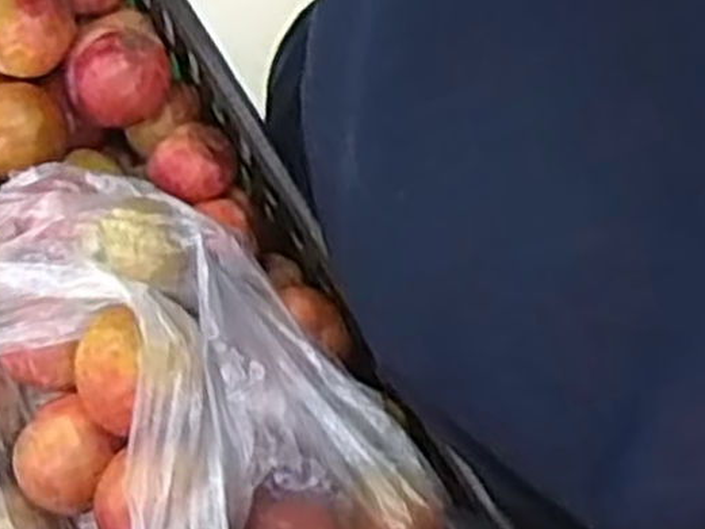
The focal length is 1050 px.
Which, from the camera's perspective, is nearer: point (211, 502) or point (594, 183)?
point (594, 183)

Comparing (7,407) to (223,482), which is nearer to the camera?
(223,482)

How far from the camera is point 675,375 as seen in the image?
27.8 centimetres

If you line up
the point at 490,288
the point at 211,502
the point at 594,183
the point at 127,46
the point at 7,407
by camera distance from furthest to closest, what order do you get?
the point at 127,46
the point at 7,407
the point at 211,502
the point at 490,288
the point at 594,183

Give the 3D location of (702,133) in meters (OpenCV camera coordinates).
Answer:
(0.075, -0.028, 0.235)

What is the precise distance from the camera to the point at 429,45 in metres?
0.298

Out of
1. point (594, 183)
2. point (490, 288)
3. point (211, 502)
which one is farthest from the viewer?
point (211, 502)

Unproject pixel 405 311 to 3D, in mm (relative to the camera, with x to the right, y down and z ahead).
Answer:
(17, 16, 352)

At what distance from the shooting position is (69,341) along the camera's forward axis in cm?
38.4

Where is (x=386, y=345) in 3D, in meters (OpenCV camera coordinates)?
(0.011, 0.029, 0.372)

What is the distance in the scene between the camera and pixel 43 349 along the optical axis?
0.386m

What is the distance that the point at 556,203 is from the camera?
0.914ft

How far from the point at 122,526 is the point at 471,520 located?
0.422 feet

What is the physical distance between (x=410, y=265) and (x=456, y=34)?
0.270 ft

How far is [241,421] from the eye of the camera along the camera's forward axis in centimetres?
36.7

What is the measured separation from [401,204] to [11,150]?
21.0 cm

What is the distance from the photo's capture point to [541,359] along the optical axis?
1.028 ft

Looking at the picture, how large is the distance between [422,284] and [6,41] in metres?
0.232

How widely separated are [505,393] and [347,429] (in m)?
0.088

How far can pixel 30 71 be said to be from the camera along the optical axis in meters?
0.459

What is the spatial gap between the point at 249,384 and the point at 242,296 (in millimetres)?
51

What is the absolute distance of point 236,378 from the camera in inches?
14.47
